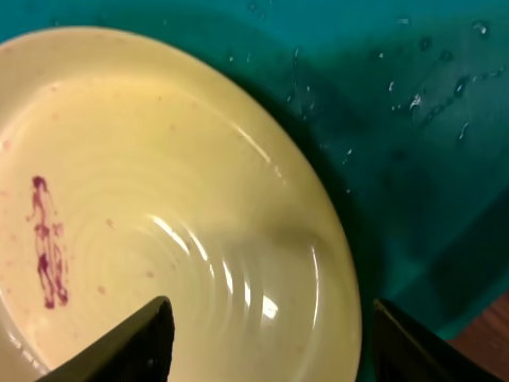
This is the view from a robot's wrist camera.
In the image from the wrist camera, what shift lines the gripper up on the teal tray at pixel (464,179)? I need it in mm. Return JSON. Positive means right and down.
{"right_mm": 59, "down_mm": -31}
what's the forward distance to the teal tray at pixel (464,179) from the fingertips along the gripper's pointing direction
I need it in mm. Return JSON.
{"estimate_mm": 24}
